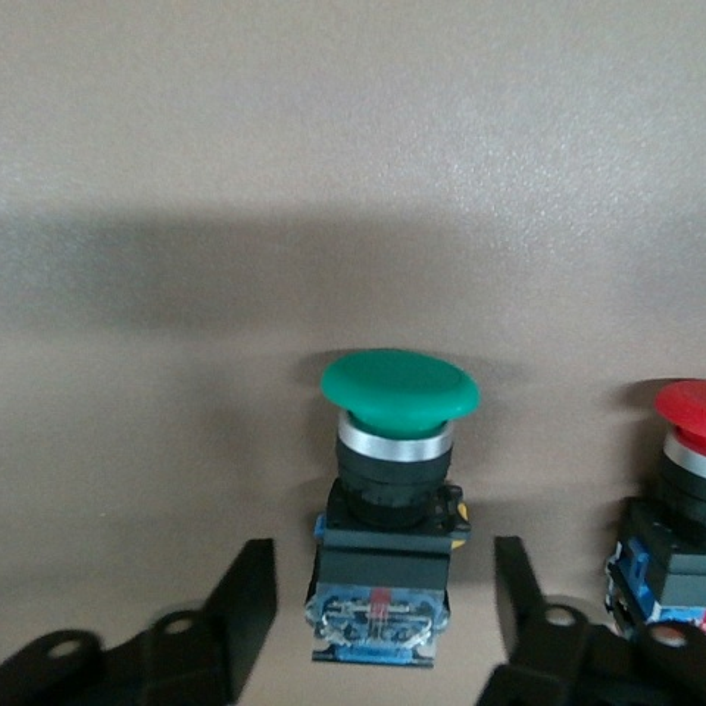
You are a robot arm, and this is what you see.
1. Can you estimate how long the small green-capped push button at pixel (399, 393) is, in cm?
3.8 cm.
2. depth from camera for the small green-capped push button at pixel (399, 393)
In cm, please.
13.2 cm.
